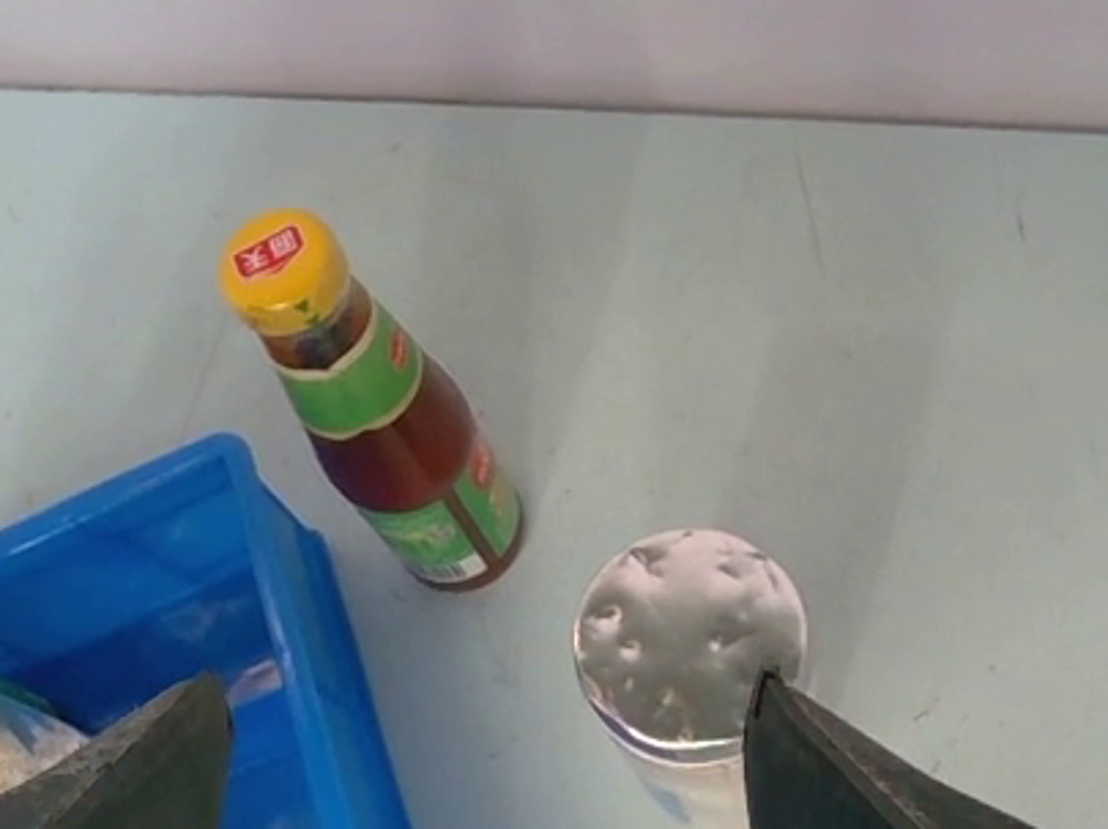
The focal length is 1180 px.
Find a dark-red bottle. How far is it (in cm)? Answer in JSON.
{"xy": [392, 430], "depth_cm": 35.6}
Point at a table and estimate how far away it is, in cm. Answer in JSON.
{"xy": [1103, 417], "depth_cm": 43.0}
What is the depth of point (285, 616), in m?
0.387
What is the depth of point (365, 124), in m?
0.567
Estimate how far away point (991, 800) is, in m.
0.393
